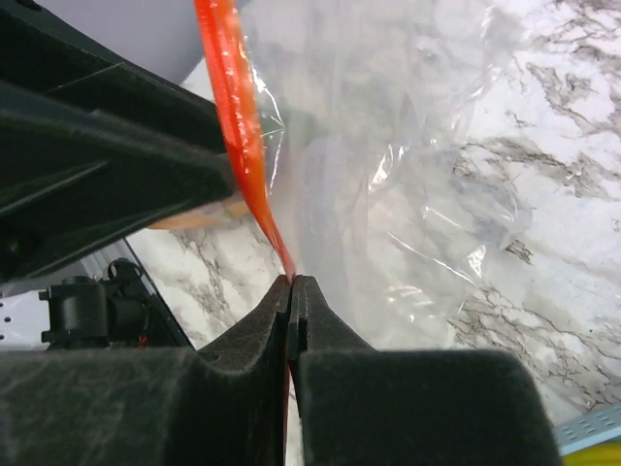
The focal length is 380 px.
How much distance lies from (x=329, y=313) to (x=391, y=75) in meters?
0.449

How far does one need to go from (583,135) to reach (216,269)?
0.461 metres

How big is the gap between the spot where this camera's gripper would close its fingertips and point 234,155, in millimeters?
55

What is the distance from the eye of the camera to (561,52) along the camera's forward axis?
40.7 centimetres

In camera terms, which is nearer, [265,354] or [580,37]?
[265,354]

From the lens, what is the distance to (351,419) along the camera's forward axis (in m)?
0.030

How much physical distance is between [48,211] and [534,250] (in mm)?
409

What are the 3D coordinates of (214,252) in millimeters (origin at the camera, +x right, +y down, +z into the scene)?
(-137, 25, 539)

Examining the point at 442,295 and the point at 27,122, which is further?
the point at 442,295

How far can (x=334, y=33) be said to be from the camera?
0.523 metres

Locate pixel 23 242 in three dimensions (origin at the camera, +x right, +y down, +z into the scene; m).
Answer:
(-0.096, 0.002, 0.125)

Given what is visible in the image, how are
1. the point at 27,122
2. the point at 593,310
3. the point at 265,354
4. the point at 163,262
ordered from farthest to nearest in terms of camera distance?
the point at 163,262 → the point at 593,310 → the point at 27,122 → the point at 265,354

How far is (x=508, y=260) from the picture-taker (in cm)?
39.3

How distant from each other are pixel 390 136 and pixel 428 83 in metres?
0.077

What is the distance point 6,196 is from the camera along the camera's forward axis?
11.1 cm

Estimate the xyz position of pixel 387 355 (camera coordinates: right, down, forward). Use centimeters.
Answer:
(0.7, 1.1, 3.4)

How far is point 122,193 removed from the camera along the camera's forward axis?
11.9 cm

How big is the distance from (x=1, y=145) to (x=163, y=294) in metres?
0.492

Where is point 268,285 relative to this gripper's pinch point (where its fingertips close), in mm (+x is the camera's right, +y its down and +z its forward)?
(-50, 48, 347)

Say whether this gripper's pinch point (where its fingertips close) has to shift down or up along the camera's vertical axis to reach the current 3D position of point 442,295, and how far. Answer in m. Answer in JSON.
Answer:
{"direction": "down", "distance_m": 0.047}

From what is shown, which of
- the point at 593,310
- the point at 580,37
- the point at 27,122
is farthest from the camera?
the point at 580,37

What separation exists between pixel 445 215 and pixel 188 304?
0.365m

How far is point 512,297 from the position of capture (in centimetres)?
38.6

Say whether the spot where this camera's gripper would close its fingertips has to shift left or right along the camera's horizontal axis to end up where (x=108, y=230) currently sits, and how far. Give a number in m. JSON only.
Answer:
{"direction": "left", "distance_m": 0.061}

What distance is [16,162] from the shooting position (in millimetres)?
107

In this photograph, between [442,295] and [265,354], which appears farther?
[442,295]

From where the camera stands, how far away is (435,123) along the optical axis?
1.468 feet
